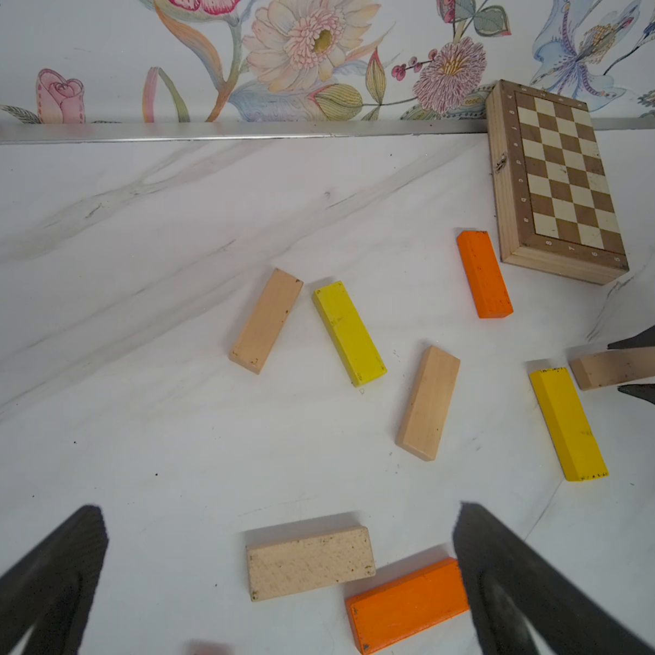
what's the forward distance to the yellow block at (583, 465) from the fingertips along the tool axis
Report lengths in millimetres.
About 159 millimetres, forward only.

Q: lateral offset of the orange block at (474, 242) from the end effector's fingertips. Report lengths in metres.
About 0.199 metres to the right, I think.

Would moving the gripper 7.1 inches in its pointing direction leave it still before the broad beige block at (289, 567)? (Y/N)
N

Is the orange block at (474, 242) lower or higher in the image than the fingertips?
The orange block at (474, 242) is higher in the image.

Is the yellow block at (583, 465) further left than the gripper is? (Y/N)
N

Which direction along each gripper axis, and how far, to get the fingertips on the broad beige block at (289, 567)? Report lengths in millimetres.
It's 5 millimetres to the right, 167 millimetres down and 90 millimetres forward.

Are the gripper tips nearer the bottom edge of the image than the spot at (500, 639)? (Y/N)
N.

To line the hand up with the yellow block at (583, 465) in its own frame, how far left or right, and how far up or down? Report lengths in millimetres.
To center the yellow block at (583, 465) on the tool axis, the gripper moves 251 millimetres to the right and 152 millimetres down.

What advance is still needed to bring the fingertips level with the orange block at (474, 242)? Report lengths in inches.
12.2 inches forward.

